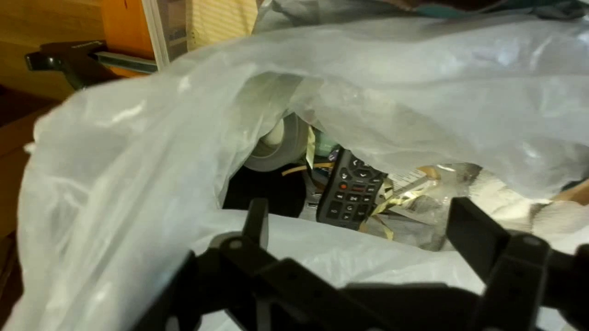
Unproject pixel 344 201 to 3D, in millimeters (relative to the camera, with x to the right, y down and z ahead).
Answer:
(42, 30, 300)

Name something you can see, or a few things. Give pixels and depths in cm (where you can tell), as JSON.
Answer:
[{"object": "bag", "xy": [138, 147]}, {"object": "remote", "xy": [350, 193], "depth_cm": 29.5}, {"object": "roll", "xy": [287, 149], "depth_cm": 27.6}]

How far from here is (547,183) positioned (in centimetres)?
18.9

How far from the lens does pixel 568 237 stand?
25.2cm

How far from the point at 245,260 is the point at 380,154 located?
0.150 m

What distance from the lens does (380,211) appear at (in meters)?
0.314

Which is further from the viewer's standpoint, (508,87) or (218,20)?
(218,20)

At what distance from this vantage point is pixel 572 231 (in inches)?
9.85

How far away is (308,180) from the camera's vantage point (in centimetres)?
32.0

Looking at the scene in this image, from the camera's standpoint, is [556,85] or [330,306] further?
[556,85]

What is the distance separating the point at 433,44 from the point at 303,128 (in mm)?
130

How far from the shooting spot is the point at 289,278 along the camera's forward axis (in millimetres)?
91

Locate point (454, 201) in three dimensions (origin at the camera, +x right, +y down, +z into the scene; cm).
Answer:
(7.1, 1.5, 15.2)

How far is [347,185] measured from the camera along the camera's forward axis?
0.291 meters

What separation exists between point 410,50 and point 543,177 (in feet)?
0.349

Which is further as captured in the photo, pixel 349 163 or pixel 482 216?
pixel 349 163

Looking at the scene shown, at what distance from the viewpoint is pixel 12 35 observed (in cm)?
151.9

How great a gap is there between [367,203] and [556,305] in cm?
19.0
